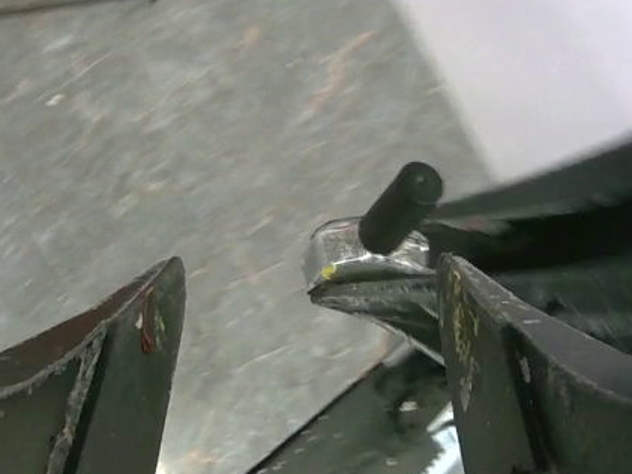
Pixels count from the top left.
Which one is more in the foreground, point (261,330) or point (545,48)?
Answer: Point (261,330) is nearer the lens.
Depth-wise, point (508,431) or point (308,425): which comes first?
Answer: Point (508,431) is closer.
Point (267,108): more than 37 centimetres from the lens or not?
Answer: yes
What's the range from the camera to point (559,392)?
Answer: Roughly 7.8 centimetres from the viewpoint.
